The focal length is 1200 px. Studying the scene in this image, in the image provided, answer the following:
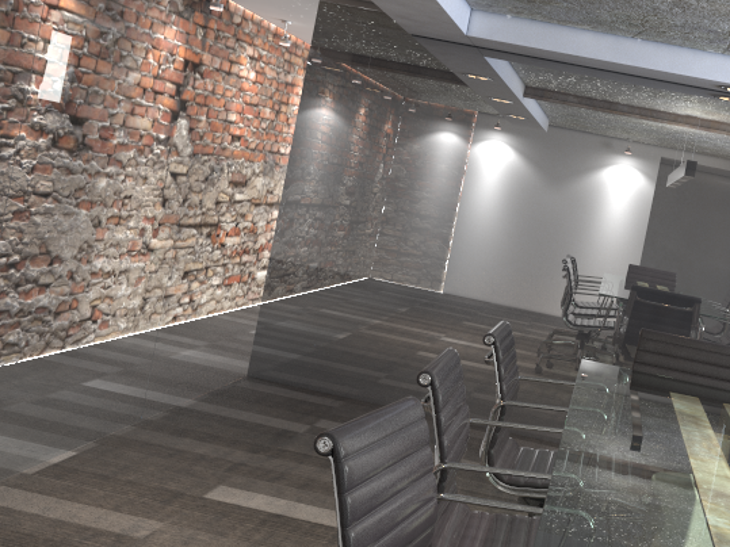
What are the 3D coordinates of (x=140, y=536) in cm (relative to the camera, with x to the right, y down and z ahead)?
(-69, 81, 385)

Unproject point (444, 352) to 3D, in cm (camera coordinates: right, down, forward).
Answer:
(20, 20, 302)

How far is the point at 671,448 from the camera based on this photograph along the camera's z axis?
2.97m

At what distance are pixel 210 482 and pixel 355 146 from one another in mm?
2542

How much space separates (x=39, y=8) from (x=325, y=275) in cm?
313

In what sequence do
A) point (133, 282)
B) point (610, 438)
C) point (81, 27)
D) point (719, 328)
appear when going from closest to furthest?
point (610, 438) → point (81, 27) → point (133, 282) → point (719, 328)

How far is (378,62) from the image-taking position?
6.54 meters

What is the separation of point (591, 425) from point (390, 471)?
44.5 inches

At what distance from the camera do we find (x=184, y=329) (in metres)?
5.62

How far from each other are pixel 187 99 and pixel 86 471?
1.56m

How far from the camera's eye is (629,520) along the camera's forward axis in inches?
86.3

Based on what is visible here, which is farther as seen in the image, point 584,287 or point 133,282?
point 584,287

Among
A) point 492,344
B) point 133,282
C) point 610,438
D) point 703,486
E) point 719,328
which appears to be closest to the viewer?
point 703,486

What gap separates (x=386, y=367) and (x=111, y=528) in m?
2.88

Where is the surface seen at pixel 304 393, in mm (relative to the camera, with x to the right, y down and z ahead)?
(-320, 641, 6570)

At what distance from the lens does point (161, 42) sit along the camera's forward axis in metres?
4.66

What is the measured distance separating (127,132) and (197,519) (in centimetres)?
144

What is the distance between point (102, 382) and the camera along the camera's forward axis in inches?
190

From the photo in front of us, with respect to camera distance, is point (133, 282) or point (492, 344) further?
point (133, 282)

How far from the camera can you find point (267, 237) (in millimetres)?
6589

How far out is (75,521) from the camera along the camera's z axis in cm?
389

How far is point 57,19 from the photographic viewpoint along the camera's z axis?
3.85m
